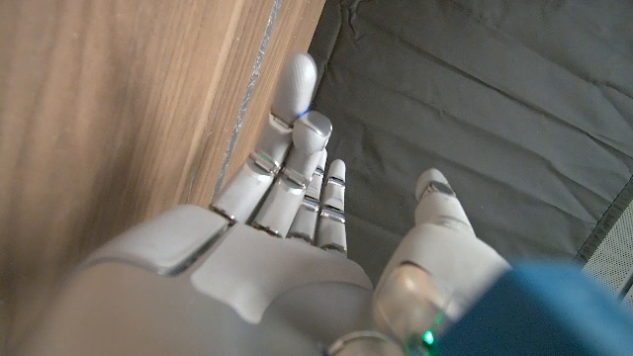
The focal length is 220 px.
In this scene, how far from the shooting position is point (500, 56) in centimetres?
47.9

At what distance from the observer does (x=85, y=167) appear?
11.0cm

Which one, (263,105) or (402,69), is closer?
(263,105)

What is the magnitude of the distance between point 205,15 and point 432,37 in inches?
19.70

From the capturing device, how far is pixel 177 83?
14.8 cm

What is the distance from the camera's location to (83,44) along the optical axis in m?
0.090

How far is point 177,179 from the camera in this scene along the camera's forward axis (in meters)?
0.192

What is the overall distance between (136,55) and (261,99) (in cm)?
21.3

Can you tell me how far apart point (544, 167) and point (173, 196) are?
72.3 cm

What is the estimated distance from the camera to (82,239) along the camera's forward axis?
0.124m

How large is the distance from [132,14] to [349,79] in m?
0.450

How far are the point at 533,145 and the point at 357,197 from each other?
0.413 meters

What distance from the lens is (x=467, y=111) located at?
1.637 ft

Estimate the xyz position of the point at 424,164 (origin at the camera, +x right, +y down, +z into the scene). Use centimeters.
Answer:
(24.6, -4.7, 52.0)

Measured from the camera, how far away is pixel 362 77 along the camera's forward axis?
49.8cm

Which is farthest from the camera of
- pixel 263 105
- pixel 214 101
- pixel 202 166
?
pixel 263 105

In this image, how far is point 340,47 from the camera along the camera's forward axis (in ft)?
1.608

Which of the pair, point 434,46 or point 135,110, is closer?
point 135,110

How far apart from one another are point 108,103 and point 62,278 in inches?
3.67

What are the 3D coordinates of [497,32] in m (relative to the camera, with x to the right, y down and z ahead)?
(0.378, -0.304, 0.472)

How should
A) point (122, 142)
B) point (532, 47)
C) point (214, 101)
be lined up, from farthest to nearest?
point (532, 47) → point (214, 101) → point (122, 142)

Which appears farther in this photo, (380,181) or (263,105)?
(380,181)

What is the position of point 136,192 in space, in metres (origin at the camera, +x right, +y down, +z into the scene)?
(-0.125, 0.004, 0.151)
